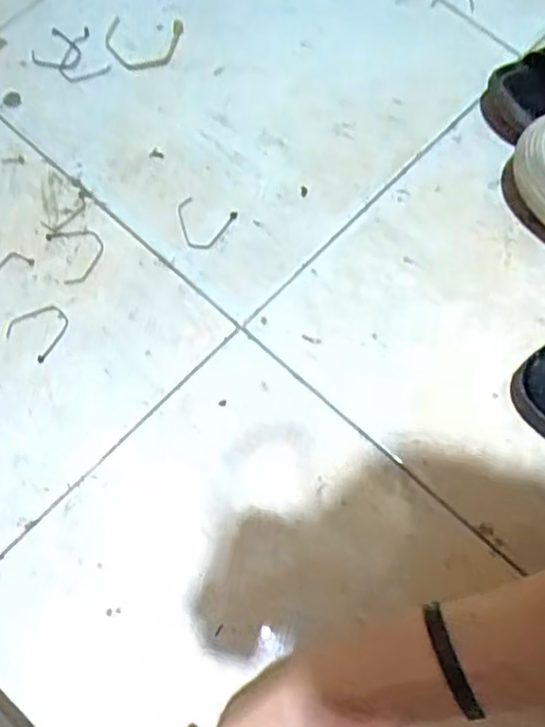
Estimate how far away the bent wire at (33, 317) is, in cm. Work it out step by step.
Edges: (68, 319), (36, 361)
Real size ≈ 4.6 cm
Size in pixels = √((68 - 36)² + (361 - 319)²) = 53 px
Focal length ≈ 660 px
Distance from the camera = focal length · real size / size in pixels = 660 · 4.6 / 53 = 57.3 cm
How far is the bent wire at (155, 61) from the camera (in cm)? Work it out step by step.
Edges: (105, 35), (183, 34)
Real size ≈ 7.7 cm
Size in pixels = √((183 - 105)² + (35 - 34)²) = 78 px
Distance from the camera = focal length · real size / size in pixels = 660 · 7.7 / 78 = 65.2 cm
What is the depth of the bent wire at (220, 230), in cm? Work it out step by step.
Edges: (177, 217), (238, 217)
Real size ≈ 5.5 cm
Size in pixels = 238 - 177 = 61 px
Distance from the camera = focal length · real size / size in pixels = 660 · 5.5 / 61 = 59.5 cm
